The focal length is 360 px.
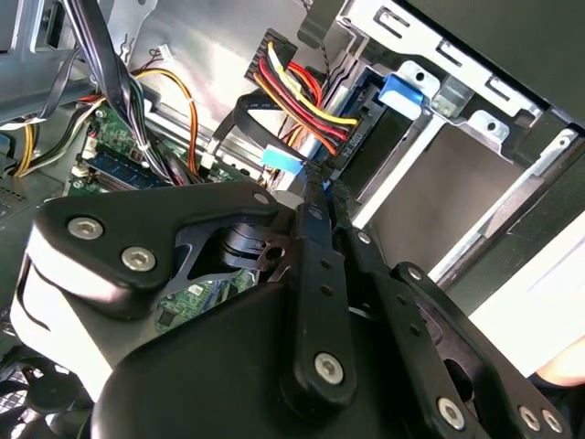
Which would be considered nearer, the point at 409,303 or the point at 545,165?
the point at 409,303

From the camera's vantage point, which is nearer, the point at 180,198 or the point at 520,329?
the point at 180,198

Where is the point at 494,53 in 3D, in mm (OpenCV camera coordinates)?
(67, -54, 118)

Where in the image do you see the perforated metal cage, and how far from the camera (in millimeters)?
(488, 129), 143 millimeters

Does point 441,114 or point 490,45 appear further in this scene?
point 441,114

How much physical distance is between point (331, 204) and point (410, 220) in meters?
0.135

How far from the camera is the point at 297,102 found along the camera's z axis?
15.0cm

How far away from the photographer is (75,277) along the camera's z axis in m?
0.067

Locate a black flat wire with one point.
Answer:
[249, 108]

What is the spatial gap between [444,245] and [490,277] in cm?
4.7

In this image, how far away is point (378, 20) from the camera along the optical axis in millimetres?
119

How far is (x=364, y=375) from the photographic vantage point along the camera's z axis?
0.244 ft

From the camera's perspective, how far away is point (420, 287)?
111 mm

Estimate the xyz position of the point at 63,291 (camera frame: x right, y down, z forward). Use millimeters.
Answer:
(-43, 14, 69)

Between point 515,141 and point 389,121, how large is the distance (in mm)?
48

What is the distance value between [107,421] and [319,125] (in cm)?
12.5

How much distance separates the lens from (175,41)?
0.919 feet

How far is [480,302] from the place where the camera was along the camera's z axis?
0.163 m

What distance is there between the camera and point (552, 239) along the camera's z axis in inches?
5.76
